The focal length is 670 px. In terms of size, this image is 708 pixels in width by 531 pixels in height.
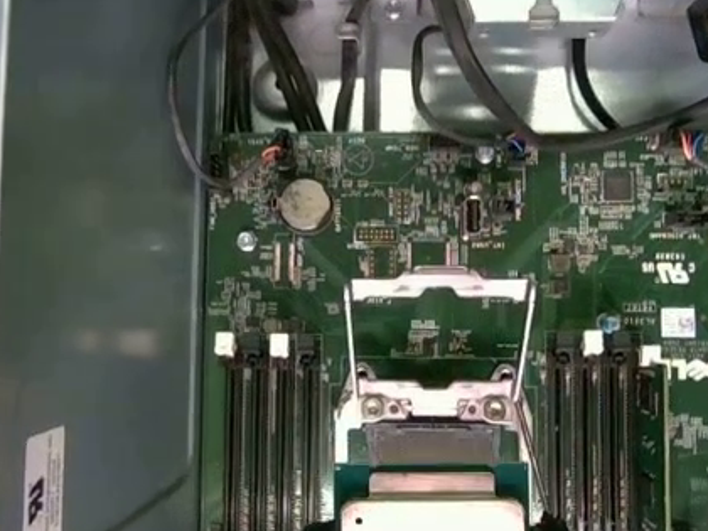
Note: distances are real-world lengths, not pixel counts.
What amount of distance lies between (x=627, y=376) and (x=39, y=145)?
209 millimetres

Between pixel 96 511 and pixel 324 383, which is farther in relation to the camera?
pixel 324 383

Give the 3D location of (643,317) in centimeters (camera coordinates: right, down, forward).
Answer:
(11.2, 2.0, 25.3)

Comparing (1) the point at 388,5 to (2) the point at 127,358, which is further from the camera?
(1) the point at 388,5

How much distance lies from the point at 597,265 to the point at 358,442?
0.378 ft

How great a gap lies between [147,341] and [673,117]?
20.6 cm

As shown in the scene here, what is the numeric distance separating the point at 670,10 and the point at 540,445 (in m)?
0.19

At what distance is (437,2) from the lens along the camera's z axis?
7.64 inches

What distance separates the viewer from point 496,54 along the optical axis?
279 mm

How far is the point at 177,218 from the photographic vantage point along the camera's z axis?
0.805ft

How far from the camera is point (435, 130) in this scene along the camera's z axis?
0.26m

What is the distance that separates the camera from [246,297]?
267 millimetres

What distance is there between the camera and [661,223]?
0.26m

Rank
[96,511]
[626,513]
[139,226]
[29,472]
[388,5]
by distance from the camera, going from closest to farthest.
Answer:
[29,472], [96,511], [139,226], [626,513], [388,5]

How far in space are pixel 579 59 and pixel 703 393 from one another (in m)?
0.14

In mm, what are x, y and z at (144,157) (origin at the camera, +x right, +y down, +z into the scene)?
(-67, -34, 216)

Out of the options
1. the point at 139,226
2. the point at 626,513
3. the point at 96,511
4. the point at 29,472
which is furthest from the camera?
the point at 626,513

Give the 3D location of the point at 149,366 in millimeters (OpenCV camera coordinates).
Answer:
(-66, 33, 220)

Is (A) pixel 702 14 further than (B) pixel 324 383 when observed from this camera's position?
No

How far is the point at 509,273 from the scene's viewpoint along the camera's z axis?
259 mm

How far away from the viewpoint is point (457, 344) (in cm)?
25.9

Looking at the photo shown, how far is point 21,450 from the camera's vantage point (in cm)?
14.8

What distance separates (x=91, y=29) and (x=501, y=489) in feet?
0.51
